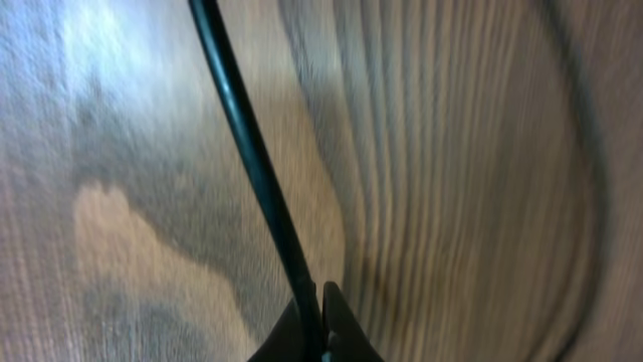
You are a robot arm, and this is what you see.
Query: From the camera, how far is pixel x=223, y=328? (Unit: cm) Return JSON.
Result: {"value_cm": 13.2}
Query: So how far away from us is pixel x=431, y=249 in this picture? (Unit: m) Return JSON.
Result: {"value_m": 0.132}
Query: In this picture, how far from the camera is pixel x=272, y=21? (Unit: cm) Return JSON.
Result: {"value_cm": 11.1}
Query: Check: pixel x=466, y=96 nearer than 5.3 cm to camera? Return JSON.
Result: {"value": false}
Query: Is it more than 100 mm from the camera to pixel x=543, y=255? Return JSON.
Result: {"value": true}
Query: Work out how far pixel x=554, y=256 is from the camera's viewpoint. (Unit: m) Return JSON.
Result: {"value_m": 0.136}
